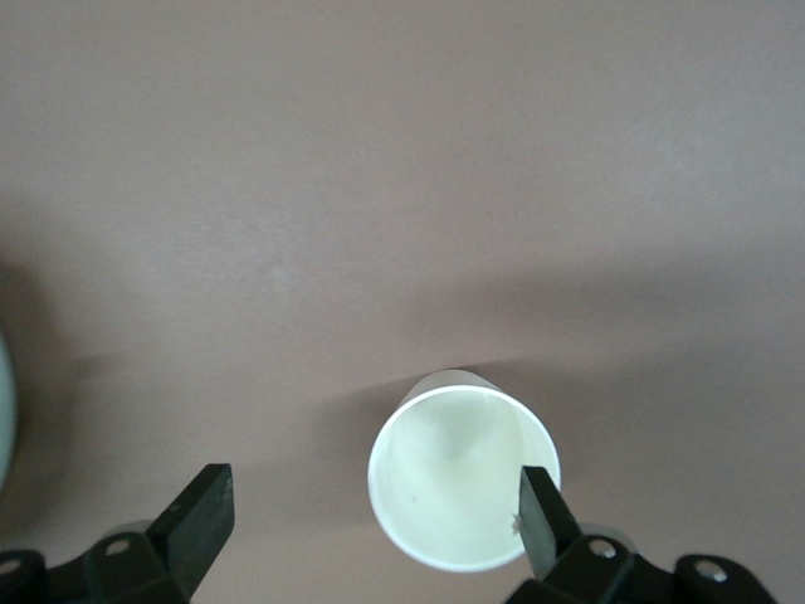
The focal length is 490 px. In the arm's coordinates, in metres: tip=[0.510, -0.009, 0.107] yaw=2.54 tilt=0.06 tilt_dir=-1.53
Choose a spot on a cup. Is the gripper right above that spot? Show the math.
Cup: at (454, 447)
Where the gripper would land: (383, 460)
Gap right in the picture ≈ 0.032 m
Gap up in the picture ≈ -0.020 m (measured in the arm's xy plane; from this camera angle, the point appears above the landing spot)
Picture right, in the arm's axes = (cos(yaw), sin(yaw)) = (cos(2.54), sin(2.54)) = (-0.824, 0.566)
Picture up, in the arm's axes = (-sin(yaw), cos(yaw)) = (-0.566, -0.824)
Move = gap right · picture right + gap up · picture up = 0.032 · (-0.824, 0.566) + (-0.020) · (-0.566, -0.824) = (-0.015, 0.035) m
Goal = tip + move = (0.510, -0.009) + (-0.015, 0.035) = (0.495, 0.026) m
Length of the move = √((-0.015)² + 0.035²) = 0.038 m
Lined up (within 0.02 m)? 0.038 ≥ 0.02, so no
